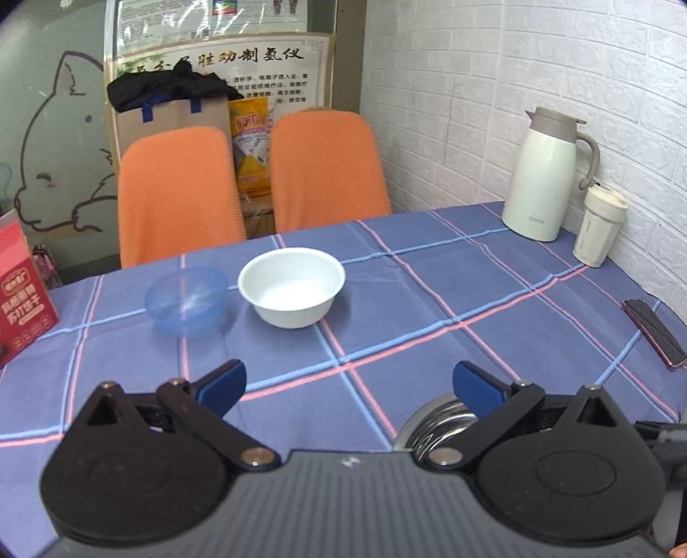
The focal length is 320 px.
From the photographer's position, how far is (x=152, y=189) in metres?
0.720

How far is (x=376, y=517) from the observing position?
0.044 meters

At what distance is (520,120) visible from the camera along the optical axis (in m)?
0.627

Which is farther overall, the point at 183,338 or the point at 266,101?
the point at 266,101

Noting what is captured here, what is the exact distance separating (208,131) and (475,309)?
78.9cm

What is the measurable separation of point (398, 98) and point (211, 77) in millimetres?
732

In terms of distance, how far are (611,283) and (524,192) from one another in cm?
24.4

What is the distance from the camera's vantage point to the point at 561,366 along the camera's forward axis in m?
0.307

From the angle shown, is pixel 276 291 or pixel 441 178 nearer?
pixel 276 291

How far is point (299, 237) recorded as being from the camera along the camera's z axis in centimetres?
51.1

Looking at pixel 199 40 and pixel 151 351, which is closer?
pixel 151 351

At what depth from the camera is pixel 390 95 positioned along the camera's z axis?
42.44 inches

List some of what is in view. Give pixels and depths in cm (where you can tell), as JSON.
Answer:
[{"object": "cream thermos jug", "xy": [545, 176], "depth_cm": 49.6}, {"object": "red box", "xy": [21, 292]}, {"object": "steel bowl", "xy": [434, 422], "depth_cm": 22.4}, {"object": "white bowl", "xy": [292, 292], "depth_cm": 38.8}, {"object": "phone", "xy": [652, 332]}, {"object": "translucent blue bowl", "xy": [185, 300], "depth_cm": 36.8}]

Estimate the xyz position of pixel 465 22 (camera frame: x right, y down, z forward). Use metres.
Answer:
(0.316, -0.754, 0.638)

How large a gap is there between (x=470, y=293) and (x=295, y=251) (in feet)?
0.773

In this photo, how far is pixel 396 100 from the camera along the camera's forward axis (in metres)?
1.055

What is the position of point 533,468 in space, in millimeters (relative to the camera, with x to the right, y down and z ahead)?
(37, 38, 51)

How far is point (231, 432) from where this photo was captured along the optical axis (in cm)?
6.8
